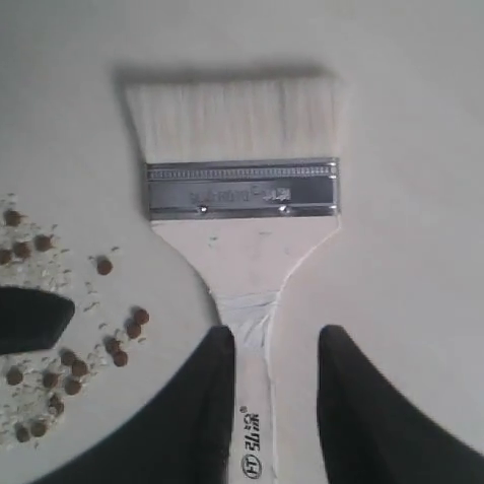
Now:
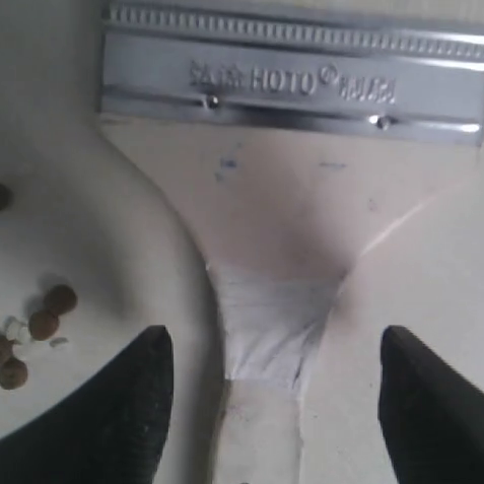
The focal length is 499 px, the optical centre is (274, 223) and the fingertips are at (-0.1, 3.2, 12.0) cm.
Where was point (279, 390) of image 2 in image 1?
[254, 353]
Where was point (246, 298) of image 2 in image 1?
[231, 306]
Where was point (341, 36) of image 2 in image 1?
[258, 171]
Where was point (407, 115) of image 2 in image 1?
[298, 204]
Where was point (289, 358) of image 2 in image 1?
[257, 335]
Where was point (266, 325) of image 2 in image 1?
[243, 319]
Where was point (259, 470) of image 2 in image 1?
[250, 398]
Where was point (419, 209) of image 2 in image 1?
[312, 251]
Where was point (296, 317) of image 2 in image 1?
[257, 313]
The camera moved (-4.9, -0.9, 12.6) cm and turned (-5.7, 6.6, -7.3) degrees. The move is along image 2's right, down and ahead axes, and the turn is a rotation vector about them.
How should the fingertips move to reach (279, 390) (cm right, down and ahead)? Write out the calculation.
Same point in image 1: (254, 353)
Lens distortion: small
Without the rotation = (254, 353) rotated by (5.7, -6.6, 7.3) degrees = (184, 295)
Parallax in x = 184 − 279 = -95 px
Pixels from centre = 184 − 274 = -90 px
Depth = (focal length × move right − pixels from centre × move ahead) ÷ parallax = (499 × (-4.9) − (-90) × 12.6) ÷ (-95) = (-2445.1 − (-1134)) ÷ (-95) = -1311.1 ÷ (-95) = 13.8 cm
Right of the camera = (x − centre x) × depth ÷ focal length = (279 − 274) × 13.8 ÷ 499 = 0.1 cm
Down from the camera = (y − centre y) × depth ÷ focal length = (390 − 223) × 13.8 ÷ 499 = 4.6 cm
Offset = (right, down, depth) − fingertips = (0.1, 4.6, 13.8) − (-0.1, 3.2, 12.0) = (0.2, 1.4, 1.8) cm
Between the fingers? no
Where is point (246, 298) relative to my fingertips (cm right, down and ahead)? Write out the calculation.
Same point in image 1: (231, 306)
Lens distortion: small
Without the rotation = (231, 306) rotated by (5.7, -6.6, 7.3) degrees = (166, 247)
Parallax in x = 166 − 246 = -80 px
Pixels from centre = 166 − 274 = -108 px
Depth = (focal length × move right − pixels from centre × move ahead) ÷ parallax = (499 × (-4.9) − (-108) × 12.6) ÷ (-80) = (-2445.1 − (-1360.8)) ÷ (-80) = -1084.3 ÷ (-80) = 13.6 cm
Right of the camera = (x − centre x) × depth ÷ focal length = (246 − 274) × 13.6 ÷ 499 = -0.8 cm
Down from the camera = (y − centre y) × depth ÷ focal length = (298 − 223) × 13.6 ÷ 499 = 2.0 cm
Offset = (right, down, depth) − fingertips = (-0.8, 2.0, 13.6) − (-0.1, 3.2, 12.0) = (-0.7, -1.2, 1.6) cm
Between the fingers? no
